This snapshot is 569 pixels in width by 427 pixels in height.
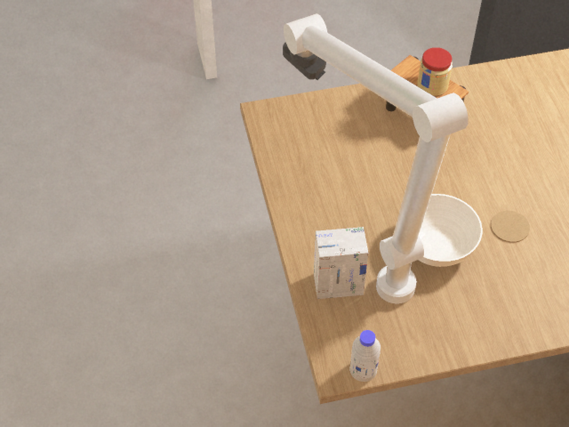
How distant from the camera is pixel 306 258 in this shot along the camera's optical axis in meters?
2.235

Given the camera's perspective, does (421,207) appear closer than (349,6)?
Yes

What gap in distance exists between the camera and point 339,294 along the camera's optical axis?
2166mm

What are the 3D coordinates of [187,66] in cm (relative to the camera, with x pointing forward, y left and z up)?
(358.2, 34.7, 52.5)

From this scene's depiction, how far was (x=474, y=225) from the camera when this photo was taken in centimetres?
223.0

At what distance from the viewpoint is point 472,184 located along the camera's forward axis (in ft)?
7.746

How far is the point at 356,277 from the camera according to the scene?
2.117m

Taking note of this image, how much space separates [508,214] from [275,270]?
0.944 m

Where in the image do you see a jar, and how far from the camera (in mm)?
(435, 71), 2311 mm

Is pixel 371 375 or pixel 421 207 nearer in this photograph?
pixel 421 207

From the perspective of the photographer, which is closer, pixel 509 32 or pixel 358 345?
pixel 358 345

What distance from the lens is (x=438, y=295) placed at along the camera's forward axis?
2176 mm

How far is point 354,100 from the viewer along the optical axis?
99.29 inches

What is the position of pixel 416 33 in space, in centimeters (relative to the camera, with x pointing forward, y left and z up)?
(368.3, -48.4, 66.0)

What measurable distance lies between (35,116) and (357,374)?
1.844 metres

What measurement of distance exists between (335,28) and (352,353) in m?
1.953

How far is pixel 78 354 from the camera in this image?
9.463ft

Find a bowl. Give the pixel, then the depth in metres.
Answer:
(449,231), 2.271 metres

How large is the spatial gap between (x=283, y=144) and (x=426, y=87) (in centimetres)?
36.8
